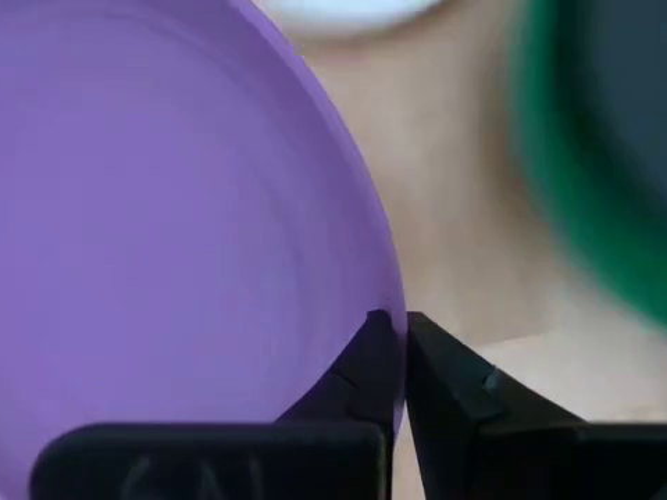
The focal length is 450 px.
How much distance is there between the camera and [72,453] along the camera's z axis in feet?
0.115

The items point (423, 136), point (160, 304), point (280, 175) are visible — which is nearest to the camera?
point (280, 175)

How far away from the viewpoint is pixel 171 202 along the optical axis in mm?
140

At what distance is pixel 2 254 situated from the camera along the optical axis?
6.33 inches

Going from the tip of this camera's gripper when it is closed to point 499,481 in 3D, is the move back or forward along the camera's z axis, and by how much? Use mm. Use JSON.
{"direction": "back", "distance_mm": 58}

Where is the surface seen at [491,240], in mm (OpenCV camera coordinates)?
(79, -5, 220)

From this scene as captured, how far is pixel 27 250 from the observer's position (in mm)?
158

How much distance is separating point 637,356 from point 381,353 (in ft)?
0.659

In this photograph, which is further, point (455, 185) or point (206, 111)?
point (455, 185)

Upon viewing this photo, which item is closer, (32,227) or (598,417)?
(32,227)

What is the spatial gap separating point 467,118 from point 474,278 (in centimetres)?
7.9

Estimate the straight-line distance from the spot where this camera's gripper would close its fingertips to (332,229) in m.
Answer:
0.034

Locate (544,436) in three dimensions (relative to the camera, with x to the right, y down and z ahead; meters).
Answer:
(0.020, 0.018, 0.041)

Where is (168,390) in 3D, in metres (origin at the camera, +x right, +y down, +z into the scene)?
(-0.056, 0.048, 0.155)

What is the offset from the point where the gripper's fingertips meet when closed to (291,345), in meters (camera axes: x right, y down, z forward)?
(-0.028, 0.010, 0.029)

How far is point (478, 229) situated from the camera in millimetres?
221

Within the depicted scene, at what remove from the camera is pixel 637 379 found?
0.217 metres

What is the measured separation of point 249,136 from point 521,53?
0.361 ft

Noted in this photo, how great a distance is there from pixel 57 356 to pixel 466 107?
204 millimetres

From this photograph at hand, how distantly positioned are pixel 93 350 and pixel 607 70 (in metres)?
0.230

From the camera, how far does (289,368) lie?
0.139 meters

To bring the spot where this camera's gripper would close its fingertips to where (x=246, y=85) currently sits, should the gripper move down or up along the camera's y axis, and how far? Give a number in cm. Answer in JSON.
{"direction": "up", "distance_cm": 6.5}

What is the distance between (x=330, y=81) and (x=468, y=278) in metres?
0.121

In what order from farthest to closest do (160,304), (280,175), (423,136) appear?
1. (423,136)
2. (160,304)
3. (280,175)

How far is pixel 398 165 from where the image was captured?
22.3cm

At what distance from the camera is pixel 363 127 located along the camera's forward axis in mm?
223

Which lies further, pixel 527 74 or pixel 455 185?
pixel 455 185
